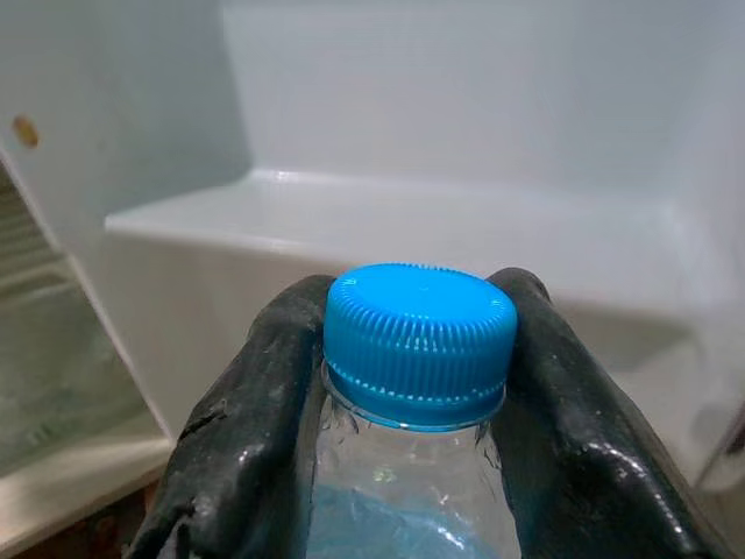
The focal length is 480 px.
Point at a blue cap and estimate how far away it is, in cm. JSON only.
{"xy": [420, 337], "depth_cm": 6.4}
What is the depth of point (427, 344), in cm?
6.4
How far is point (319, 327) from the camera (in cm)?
7.6
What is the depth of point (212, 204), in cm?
28.7
